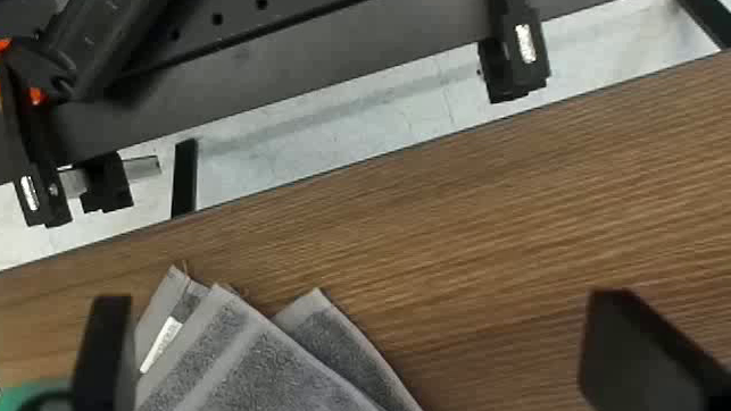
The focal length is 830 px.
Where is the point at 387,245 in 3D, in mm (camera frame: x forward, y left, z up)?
(484, -11, -23)

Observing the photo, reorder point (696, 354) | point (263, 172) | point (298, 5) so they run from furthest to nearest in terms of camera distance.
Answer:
point (263, 172) → point (298, 5) → point (696, 354)

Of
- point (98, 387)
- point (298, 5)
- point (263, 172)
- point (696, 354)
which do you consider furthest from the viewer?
point (263, 172)

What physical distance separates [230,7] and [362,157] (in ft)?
2.53

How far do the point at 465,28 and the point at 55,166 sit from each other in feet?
0.81

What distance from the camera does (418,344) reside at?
1.609 feet

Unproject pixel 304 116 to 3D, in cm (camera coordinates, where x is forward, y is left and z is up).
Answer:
(122.7, 9.2, 13.0)

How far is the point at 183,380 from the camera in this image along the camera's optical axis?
46.9cm

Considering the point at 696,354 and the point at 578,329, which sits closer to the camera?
the point at 696,354

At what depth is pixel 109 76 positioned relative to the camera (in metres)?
0.45

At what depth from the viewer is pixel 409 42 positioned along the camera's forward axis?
466mm

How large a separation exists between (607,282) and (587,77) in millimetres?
771

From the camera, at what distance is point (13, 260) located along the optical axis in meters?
1.30

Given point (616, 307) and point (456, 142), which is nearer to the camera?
point (616, 307)

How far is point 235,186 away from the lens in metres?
1.24

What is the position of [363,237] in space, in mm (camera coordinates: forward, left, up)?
(484, 2, -19)

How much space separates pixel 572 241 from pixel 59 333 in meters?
0.31

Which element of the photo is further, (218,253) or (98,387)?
(218,253)

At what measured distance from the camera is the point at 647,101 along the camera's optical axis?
46.4cm

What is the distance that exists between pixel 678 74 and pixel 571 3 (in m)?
0.07

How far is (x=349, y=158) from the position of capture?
1229 mm

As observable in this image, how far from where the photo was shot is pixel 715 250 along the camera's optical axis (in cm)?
47.3

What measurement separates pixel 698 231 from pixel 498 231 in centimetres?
10.0
